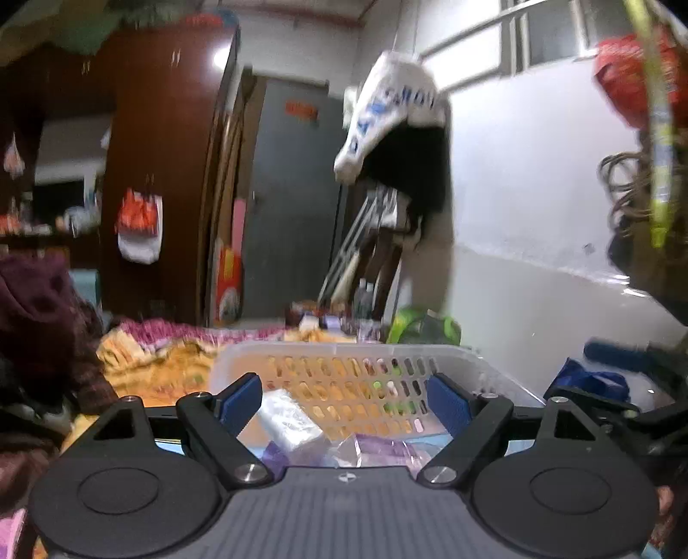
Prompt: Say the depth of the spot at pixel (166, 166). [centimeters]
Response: Looking through the camera, the spot at pixel (166, 166) is about 178.8 centimeters away.

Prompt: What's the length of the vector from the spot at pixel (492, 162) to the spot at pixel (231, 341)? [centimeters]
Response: Measured point to point, the spot at pixel (492, 162) and the spot at pixel (231, 341) are 115.8 centimeters apart.

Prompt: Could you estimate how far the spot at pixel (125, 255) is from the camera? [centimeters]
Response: Measured from the camera, the spot at pixel (125, 255) is 180.8 centimeters away.

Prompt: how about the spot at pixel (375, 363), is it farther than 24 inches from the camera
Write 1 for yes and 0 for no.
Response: 0

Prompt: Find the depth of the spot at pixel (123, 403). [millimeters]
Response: From where the picture was taken, the spot at pixel (123, 403) is about 80 millimeters away.

